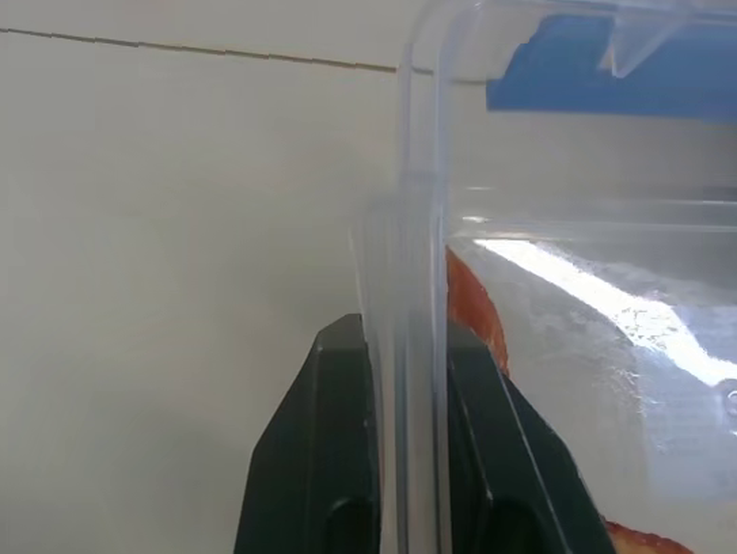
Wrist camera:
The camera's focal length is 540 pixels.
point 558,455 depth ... 6.5 centimetres
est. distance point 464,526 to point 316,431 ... 2.2 centimetres
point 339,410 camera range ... 6.6 centimetres
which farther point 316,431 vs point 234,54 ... point 234,54
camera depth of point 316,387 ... 7.0 centimetres
